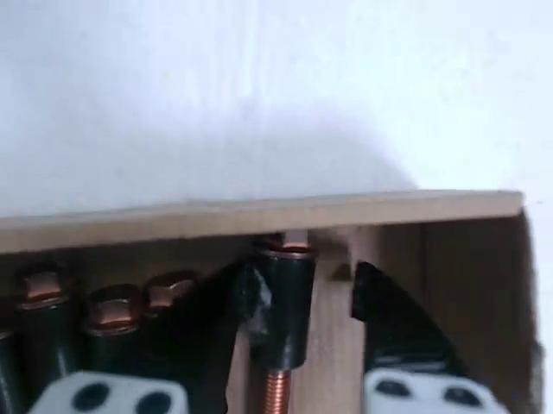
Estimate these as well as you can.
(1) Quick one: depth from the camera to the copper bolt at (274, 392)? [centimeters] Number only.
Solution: 12.9
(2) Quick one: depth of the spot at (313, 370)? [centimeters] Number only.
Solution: 14.5
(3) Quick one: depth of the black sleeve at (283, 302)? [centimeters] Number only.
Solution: 11.9
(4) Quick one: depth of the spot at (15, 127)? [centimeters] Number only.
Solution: 12.6
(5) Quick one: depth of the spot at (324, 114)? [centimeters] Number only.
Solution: 13.2
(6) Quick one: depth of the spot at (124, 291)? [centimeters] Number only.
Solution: 12.3
